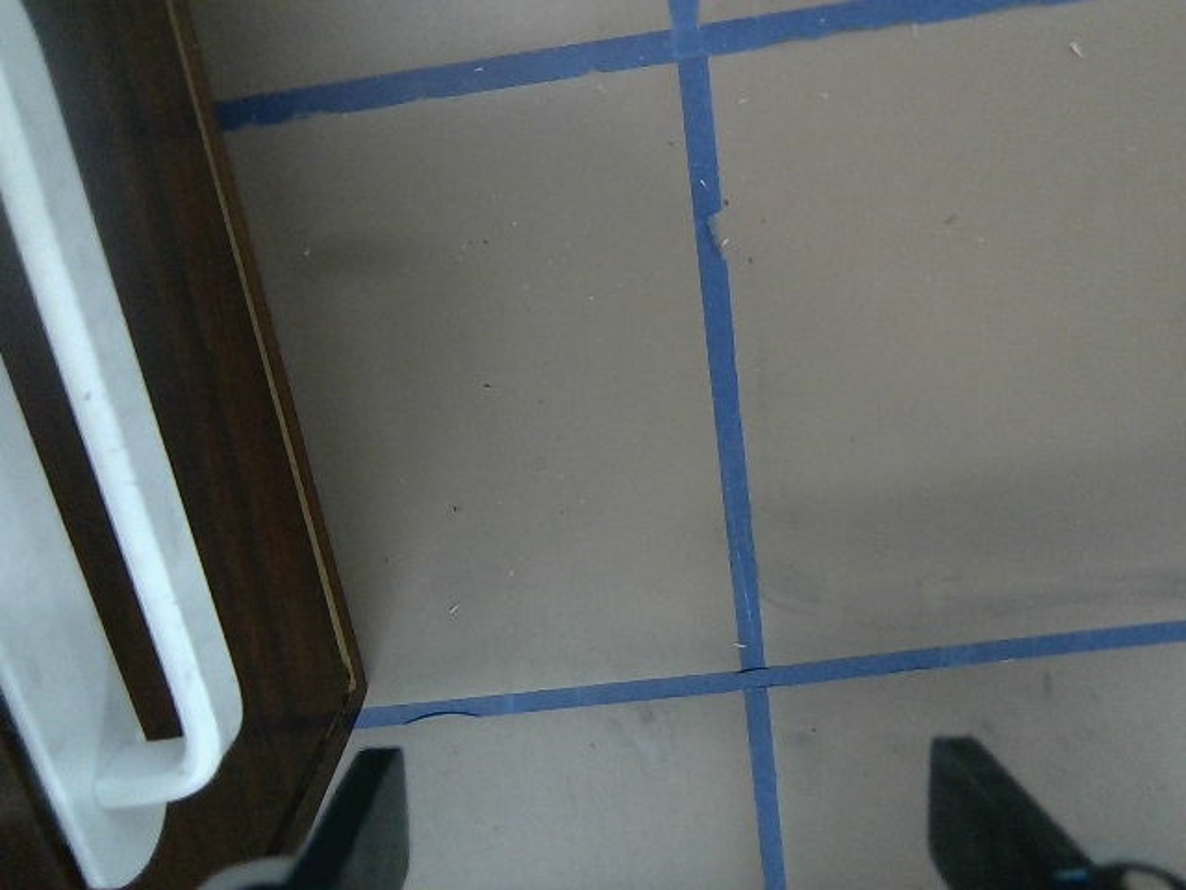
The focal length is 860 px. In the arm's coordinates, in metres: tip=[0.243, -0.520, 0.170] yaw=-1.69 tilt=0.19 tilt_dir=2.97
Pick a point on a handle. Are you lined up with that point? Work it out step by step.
Handle: at (47, 204)
Spot straight below the gripper: (634, 466)
Gap right in the image ≈ -0.098 m
Gap up in the image ≈ 0.102 m
Image right, in the arm's axes = (cos(yaw), sin(yaw)) = (cos(-1.69), sin(-1.69)) = (-0.119, -0.993)
Image up, in the arm's axes = (-sin(yaw), cos(yaw)) = (0.993, -0.119)
Move = gap right × image right + gap up × image up = -0.098 × (-0.119, -0.993) + 0.102 × (0.993, -0.119) = (0.113, 0.085) m
Goal = tip + move = (0.243, -0.520) + (0.113, 0.085) = (0.356, -0.435) m
Distance to move = √(0.113² + 0.085²) = 0.141 m
Lined up (within 0.02 m)? 0.141 ≥ 0.02, so no
